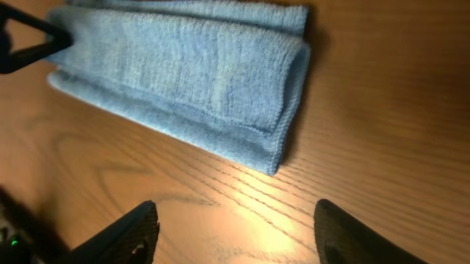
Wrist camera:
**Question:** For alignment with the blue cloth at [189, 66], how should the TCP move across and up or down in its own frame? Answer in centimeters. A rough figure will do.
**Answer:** Left by 4 centimeters and up by 4 centimeters

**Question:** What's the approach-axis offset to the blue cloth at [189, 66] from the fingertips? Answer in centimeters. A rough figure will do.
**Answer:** About 13 centimeters

